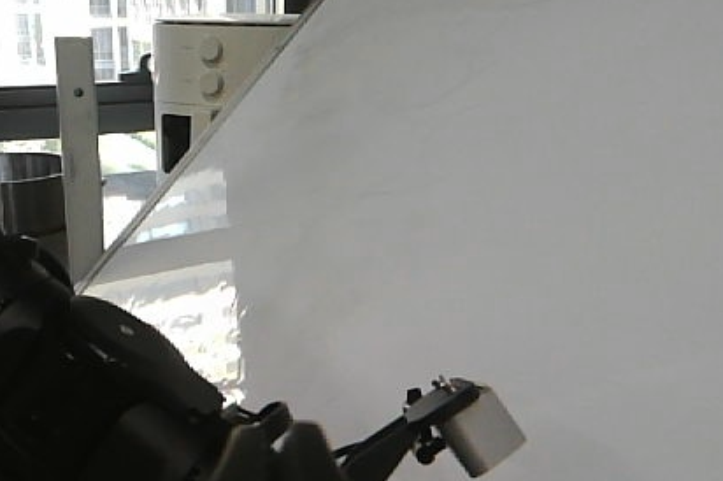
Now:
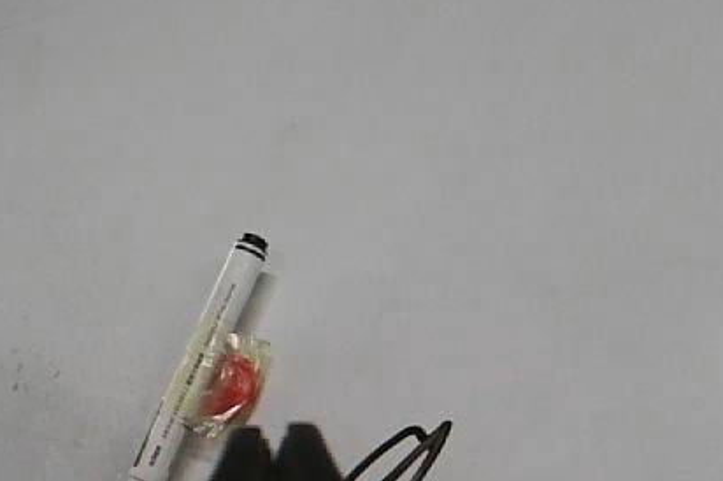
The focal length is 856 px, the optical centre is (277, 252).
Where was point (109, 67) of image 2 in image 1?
[501, 265]
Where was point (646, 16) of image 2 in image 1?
out of view
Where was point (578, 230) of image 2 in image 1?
out of view
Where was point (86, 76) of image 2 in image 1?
[473, 270]
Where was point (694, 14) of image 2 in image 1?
out of view
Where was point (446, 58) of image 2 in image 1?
out of view
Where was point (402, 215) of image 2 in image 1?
out of view
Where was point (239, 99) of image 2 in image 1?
[676, 345]
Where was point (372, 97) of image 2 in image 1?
out of view
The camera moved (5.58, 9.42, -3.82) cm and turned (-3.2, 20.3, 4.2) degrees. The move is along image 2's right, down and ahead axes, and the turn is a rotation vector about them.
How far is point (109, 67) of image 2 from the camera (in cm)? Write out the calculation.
Same point in image 1: (501, 265)
Lens distortion: small
Corrected for the turn = (501, 265) rotated by (3.2, -20.3, -4.2) degrees = (191, 212)
Parallax in y = 212 - 67 = 145 px
Pixels from centre = 212 - 252 = -40 px
Depth = (focal length · move down - pixels from centre · move ahead) / parallax = (856 · 9.42 - (-40) · (-3.82)) / 145 = (8063.52 - 152.8) / 145 = 7910.72 / 145 = 54.6 cm
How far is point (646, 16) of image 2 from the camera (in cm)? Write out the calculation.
Same point in image 1: out of view, so can't triangulate
Depth ≈ 36.1 cm
